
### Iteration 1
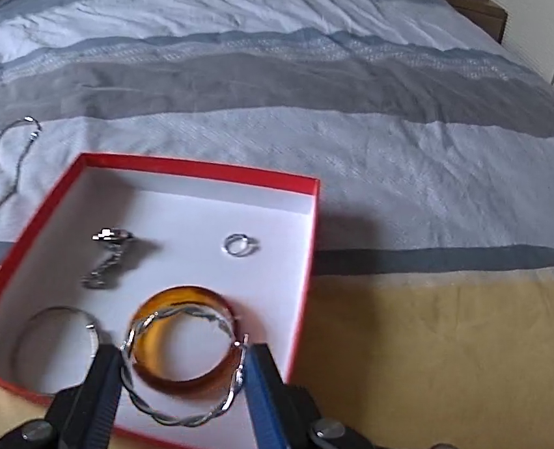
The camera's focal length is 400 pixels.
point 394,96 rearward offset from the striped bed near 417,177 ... 10 cm
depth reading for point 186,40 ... 56 cm

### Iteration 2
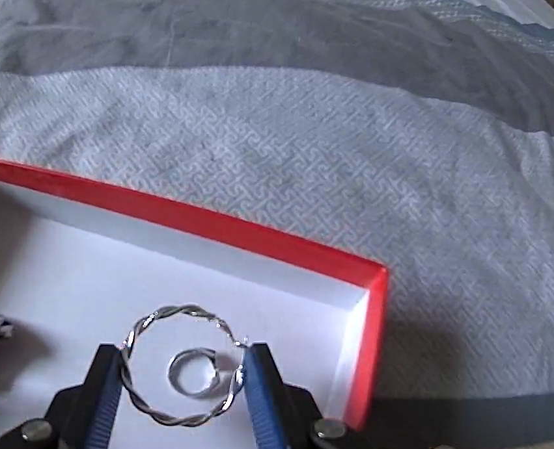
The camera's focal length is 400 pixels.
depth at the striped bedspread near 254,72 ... 23 cm

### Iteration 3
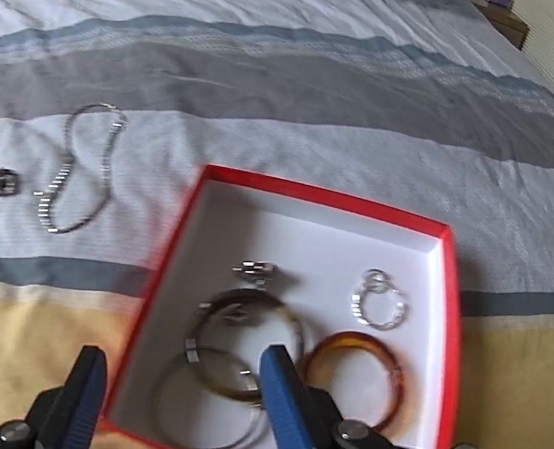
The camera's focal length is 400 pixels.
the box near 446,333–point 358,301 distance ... 7 cm
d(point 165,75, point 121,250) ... 25 cm

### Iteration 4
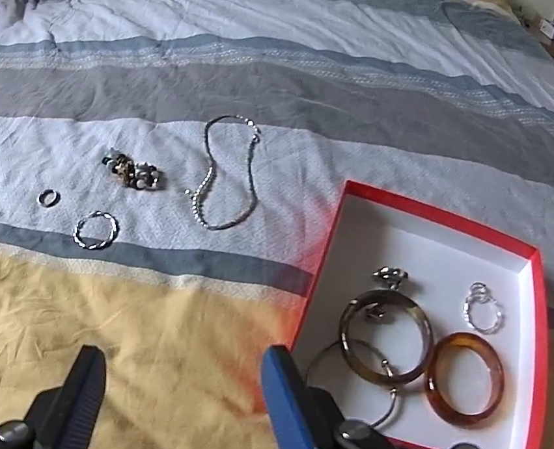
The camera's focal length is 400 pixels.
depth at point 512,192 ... 42 cm

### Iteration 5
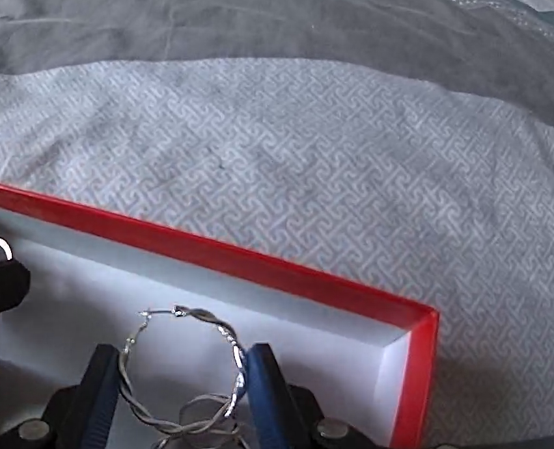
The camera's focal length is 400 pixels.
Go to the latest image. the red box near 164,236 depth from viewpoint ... 11 cm
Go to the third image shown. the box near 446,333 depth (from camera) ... 26 cm
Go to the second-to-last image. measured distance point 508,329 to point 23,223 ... 46 cm
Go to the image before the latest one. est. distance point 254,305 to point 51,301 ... 16 cm
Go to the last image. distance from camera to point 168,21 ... 23 cm
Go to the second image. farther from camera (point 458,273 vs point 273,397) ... Point 458,273
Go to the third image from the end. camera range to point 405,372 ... 26 cm
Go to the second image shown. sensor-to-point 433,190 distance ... 20 cm
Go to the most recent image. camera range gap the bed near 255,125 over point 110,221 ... 7 cm
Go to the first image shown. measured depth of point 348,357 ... 24 cm
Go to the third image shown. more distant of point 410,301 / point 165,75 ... Point 165,75
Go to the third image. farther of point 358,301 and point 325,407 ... Point 358,301
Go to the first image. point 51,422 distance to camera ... 7 cm
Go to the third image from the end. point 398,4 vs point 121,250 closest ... Point 121,250
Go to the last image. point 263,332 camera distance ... 13 cm
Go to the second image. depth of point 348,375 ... 13 cm
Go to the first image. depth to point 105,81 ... 46 cm
